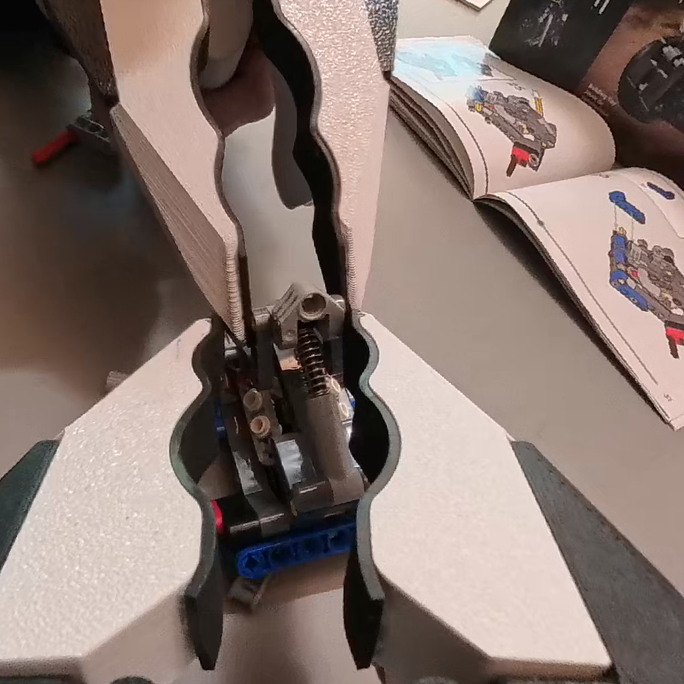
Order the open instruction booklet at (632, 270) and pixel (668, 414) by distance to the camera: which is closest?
Pixel (668, 414)

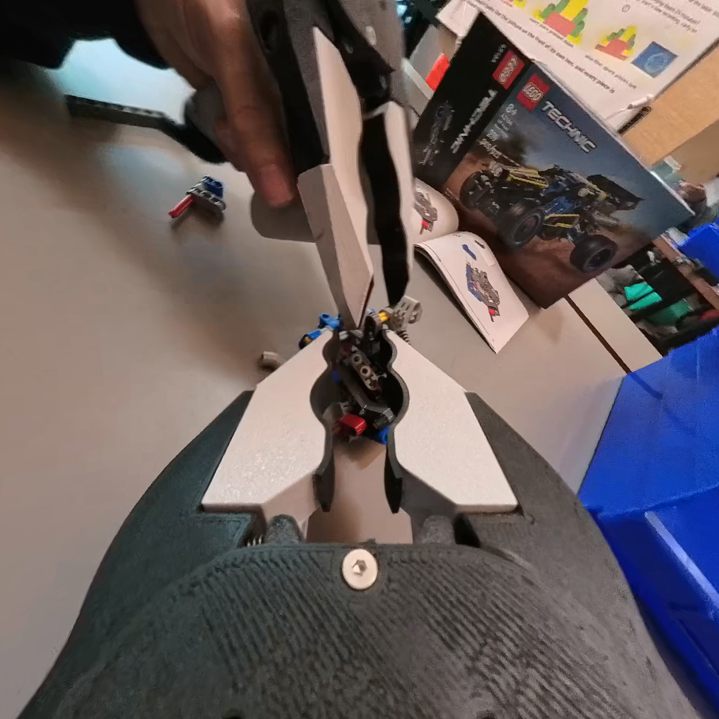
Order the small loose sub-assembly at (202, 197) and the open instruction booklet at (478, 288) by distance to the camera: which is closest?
The small loose sub-assembly

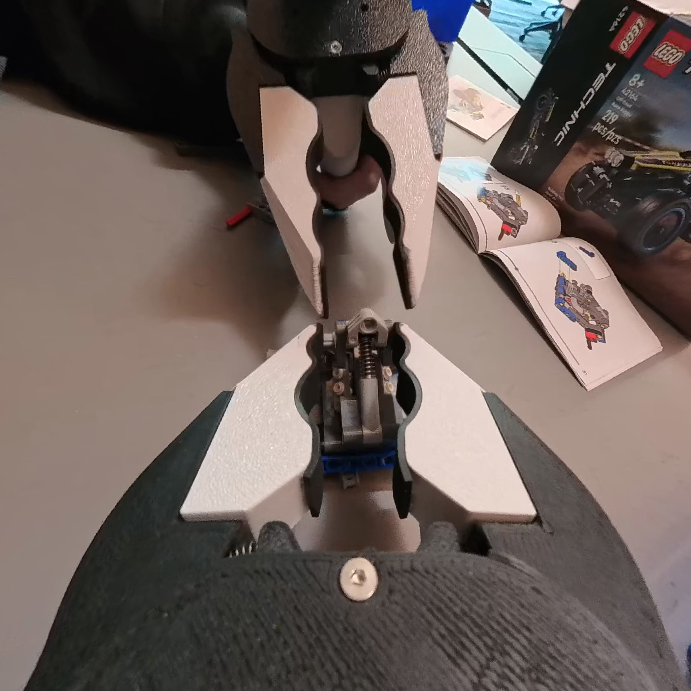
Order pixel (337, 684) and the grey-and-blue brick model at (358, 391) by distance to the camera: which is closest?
Pixel (337, 684)

